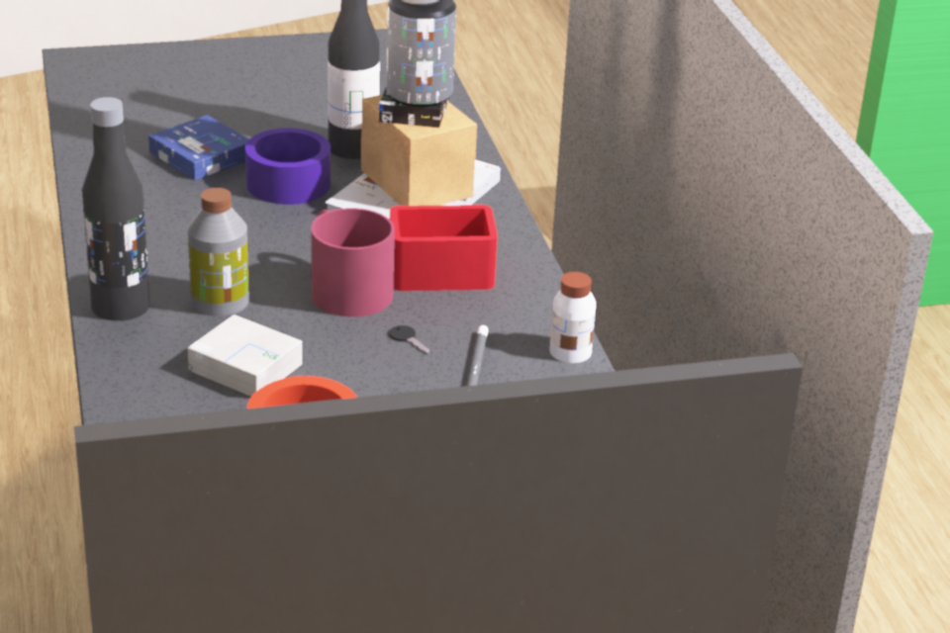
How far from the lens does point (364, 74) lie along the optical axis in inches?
85.77

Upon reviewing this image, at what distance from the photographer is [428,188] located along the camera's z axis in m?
2.090

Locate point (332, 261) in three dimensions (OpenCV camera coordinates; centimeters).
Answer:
(-14.6, -5.6, 191.0)

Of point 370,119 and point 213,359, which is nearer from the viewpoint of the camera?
point 213,359

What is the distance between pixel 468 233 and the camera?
2037mm

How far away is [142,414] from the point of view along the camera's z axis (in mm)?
1781

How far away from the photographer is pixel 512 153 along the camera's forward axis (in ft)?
13.563

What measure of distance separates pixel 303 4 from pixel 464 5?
1.388 feet

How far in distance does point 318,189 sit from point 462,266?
25.1 centimetres

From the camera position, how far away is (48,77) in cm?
238.5

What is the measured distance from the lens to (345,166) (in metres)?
2.217

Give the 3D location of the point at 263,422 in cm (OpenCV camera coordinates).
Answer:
(-15.1, 7.6, 134.1)

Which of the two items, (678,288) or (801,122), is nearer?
(801,122)

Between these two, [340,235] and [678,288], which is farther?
[678,288]

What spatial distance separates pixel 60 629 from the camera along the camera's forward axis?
278.9 cm

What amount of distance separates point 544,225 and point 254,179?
1784 mm

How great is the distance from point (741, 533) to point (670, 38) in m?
0.871
